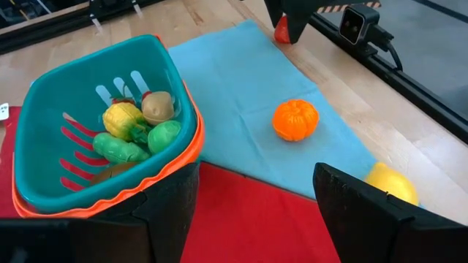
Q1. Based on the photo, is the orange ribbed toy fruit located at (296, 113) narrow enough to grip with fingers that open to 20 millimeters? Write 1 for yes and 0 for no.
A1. 0

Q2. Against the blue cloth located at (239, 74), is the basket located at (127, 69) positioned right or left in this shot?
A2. left

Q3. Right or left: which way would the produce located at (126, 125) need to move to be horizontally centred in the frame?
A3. right

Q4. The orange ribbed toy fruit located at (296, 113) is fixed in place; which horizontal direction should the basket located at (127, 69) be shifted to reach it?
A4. right

